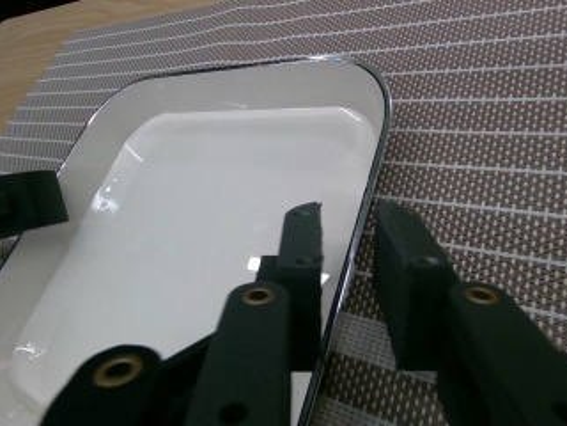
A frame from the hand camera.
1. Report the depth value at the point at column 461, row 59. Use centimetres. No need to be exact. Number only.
13
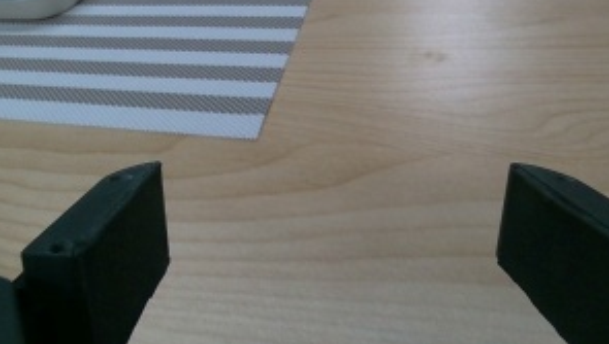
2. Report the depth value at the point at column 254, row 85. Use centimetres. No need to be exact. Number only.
22
